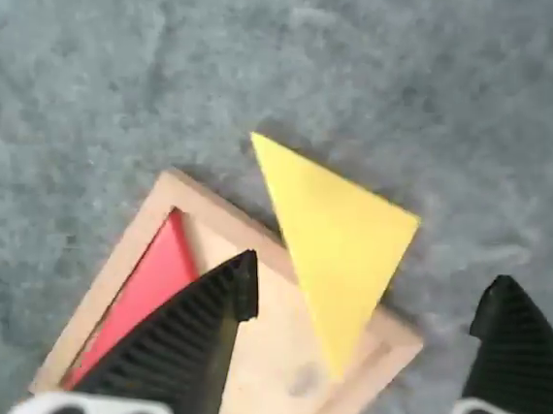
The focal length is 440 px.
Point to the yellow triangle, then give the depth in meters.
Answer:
[337,230], 0.176 meters

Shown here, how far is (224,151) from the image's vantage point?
0.563 feet

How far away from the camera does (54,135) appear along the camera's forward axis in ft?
0.578

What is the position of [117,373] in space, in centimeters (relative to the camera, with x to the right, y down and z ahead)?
(-3.0, 3.1, 8.4)

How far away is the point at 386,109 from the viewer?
16.1cm

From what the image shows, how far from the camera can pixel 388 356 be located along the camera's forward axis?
0.196 m

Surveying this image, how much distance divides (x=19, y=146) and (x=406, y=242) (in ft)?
0.526

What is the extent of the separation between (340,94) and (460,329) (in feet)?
0.369

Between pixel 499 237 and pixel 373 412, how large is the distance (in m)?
0.100

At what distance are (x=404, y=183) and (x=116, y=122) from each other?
0.375ft

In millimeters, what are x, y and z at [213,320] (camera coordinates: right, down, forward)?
(-14, 26, 101)

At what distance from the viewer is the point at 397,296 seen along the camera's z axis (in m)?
0.187

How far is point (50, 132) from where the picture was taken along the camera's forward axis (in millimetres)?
176

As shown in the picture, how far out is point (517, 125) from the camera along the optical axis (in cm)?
16.0

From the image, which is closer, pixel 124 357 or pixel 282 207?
pixel 124 357

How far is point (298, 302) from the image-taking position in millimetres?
189

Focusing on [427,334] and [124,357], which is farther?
[427,334]

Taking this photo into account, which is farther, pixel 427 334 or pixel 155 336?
pixel 427 334
